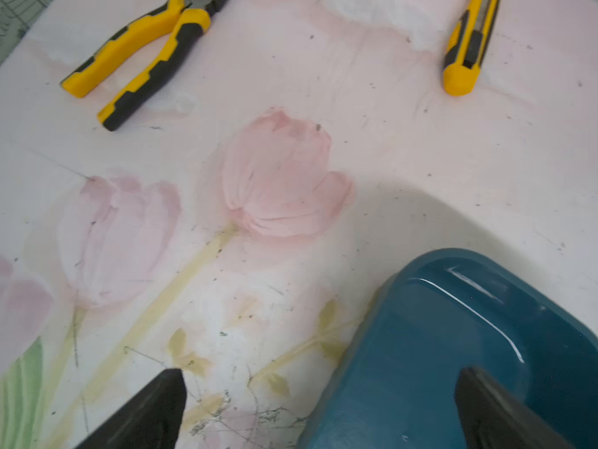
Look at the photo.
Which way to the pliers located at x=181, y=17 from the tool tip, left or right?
left
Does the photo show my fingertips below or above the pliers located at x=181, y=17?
below
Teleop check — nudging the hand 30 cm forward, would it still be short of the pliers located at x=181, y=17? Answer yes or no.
no
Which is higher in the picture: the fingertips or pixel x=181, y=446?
the fingertips
